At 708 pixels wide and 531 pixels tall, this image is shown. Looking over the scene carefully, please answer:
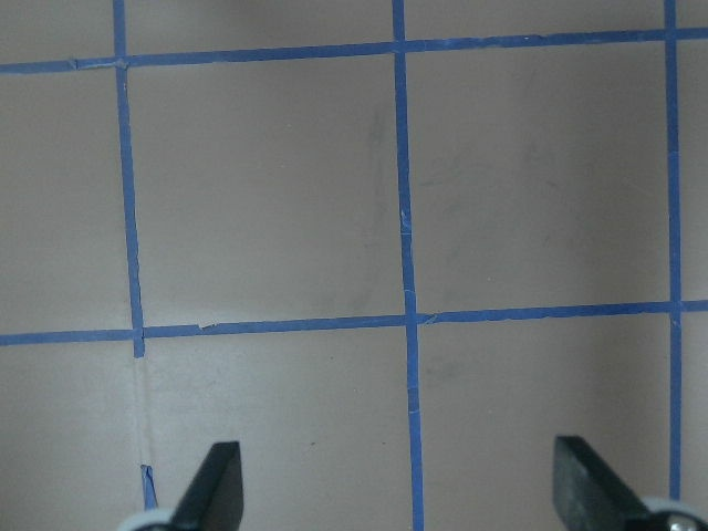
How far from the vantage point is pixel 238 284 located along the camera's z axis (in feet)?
1.513

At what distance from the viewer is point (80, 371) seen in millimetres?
467

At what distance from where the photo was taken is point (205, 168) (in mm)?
454

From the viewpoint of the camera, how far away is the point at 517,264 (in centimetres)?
45.9

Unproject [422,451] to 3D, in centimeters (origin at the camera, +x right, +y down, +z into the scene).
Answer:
(6.0, 17.1, 47.1)

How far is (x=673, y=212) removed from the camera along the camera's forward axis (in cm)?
45.6

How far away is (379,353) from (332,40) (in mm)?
279

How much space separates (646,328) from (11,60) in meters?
0.612

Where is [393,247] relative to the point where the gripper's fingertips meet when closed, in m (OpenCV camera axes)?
(0.021, -0.074, 0.298)

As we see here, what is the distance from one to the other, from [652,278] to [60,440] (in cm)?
55.8

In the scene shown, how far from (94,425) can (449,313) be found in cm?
34.0

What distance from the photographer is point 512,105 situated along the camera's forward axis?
1.476 ft

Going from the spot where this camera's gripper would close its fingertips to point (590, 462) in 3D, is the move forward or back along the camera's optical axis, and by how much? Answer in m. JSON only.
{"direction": "back", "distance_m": 0.034}

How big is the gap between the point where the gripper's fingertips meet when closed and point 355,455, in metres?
0.332

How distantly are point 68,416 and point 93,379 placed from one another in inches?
1.67

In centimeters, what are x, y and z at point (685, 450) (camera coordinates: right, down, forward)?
(30.3, 17.1, 47.1)

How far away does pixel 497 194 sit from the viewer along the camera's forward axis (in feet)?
1.494

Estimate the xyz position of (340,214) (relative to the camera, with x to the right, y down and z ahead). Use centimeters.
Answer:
(-1.4, -4.6, 45.7)

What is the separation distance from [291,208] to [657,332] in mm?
348

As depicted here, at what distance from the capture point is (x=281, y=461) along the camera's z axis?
472 mm

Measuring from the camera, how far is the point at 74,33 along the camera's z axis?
0.447 m

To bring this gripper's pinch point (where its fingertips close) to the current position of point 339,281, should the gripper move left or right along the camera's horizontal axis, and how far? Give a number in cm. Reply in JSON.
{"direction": "left", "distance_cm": 2.7}
